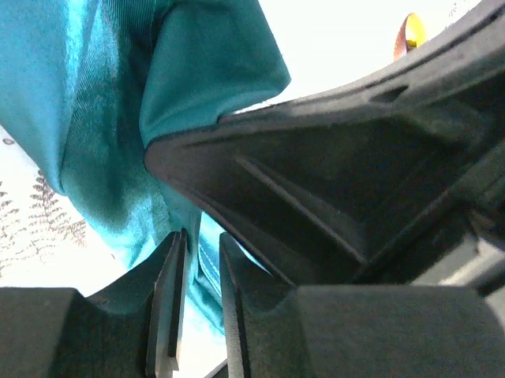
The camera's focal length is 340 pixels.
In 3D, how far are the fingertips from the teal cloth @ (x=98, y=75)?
Measured from the fingertips, the teal cloth @ (x=98, y=75) is 8 cm away.
